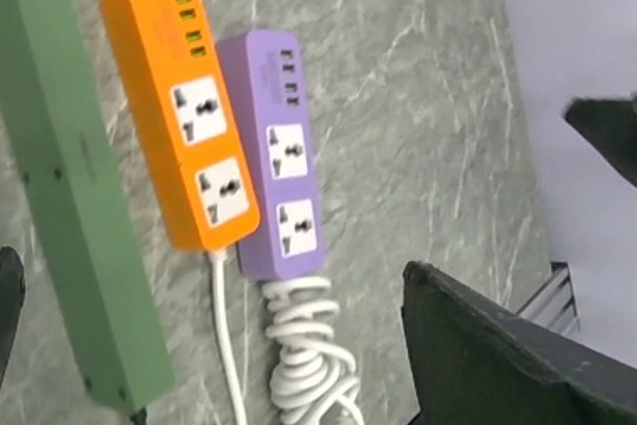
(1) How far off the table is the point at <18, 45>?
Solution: 1.4 inches
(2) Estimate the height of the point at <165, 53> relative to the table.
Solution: 1.2 inches
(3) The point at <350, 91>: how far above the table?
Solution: 0.0 inches
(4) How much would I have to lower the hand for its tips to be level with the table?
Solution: 8.2 inches
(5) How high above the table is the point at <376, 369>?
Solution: 0.0 inches
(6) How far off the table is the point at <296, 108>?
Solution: 1.3 inches
